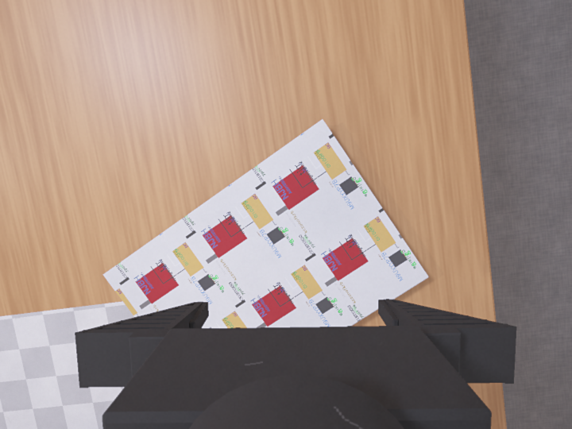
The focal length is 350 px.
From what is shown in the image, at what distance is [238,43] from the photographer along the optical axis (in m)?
0.295

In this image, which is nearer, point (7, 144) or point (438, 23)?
point (438, 23)

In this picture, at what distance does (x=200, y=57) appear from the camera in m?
0.298

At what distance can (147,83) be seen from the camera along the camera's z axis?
30.2 cm

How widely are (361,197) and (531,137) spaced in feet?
3.124

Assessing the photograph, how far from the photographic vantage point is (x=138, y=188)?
12.31 inches

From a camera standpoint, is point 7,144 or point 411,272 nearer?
point 411,272

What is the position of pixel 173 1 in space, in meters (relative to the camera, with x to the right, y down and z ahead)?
(-0.094, -0.178, 0.294)

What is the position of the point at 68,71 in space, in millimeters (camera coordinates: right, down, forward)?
(-188, -124, 304)

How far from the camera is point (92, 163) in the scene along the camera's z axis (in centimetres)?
31.2

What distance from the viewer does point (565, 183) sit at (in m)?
0.988

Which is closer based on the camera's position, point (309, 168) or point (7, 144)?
point (309, 168)

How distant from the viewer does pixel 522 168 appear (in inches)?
38.97

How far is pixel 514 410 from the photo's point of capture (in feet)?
3.500

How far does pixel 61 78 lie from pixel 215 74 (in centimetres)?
13.6

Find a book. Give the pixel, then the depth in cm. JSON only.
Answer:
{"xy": [277, 247], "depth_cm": 29.7}

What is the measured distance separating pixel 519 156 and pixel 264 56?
96.7 centimetres

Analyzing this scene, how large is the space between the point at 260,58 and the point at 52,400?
1.228 ft
